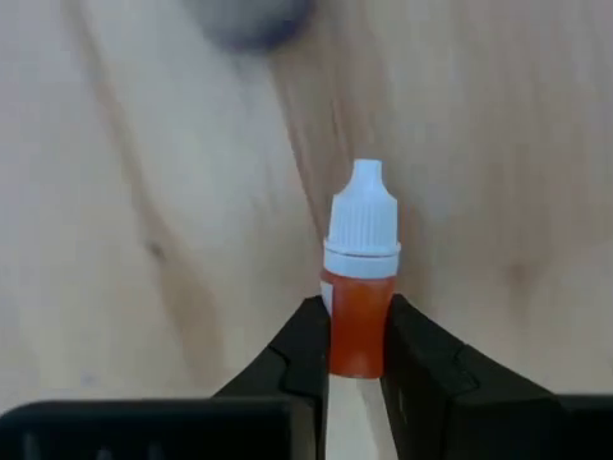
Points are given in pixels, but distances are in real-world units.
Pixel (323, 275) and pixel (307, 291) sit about two centimetres from each other.
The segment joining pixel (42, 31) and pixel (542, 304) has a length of sixteen centimetres.
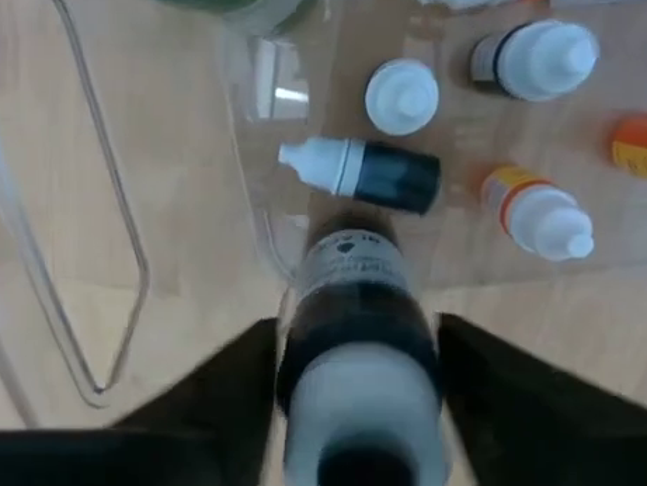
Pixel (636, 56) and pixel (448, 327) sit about eleven centimetres from each other.
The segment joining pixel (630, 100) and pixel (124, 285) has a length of nineteen centimetres.
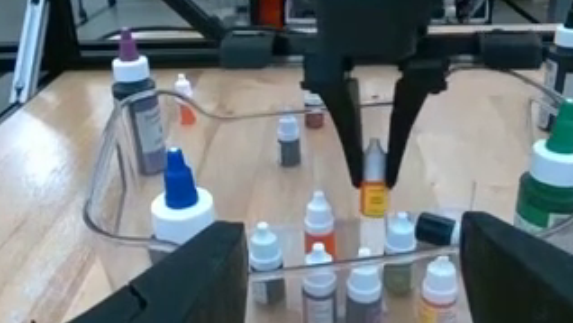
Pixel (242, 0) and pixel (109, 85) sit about two hundred thirty-nine centimetres from each other.
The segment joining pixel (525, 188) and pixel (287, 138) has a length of twenty-three centimetres.
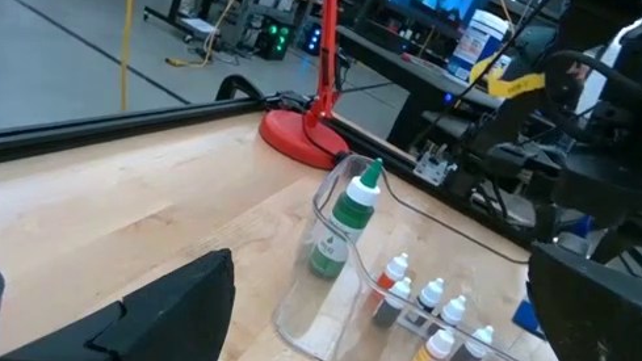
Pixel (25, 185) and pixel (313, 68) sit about four hundred seventy-seven centimetres from each other.
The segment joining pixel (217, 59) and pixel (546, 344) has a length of three hundred ninety-six centimetres.
